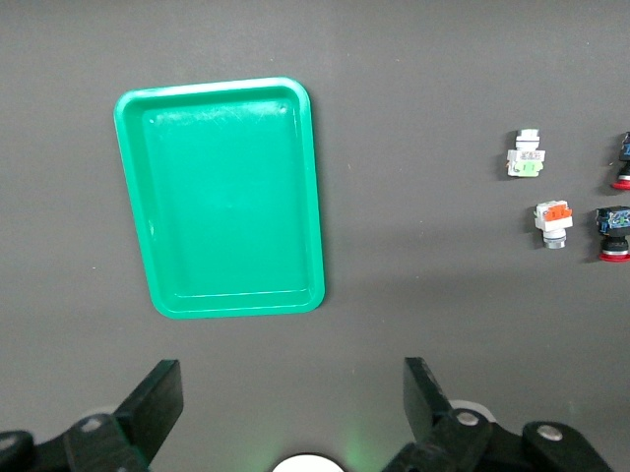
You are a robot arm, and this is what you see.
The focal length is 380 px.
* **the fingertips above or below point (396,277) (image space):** below
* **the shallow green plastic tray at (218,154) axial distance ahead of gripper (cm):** 39.5
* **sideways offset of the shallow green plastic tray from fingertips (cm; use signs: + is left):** +13.3
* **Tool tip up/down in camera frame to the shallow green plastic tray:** up
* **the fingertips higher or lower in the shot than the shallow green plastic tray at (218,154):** lower
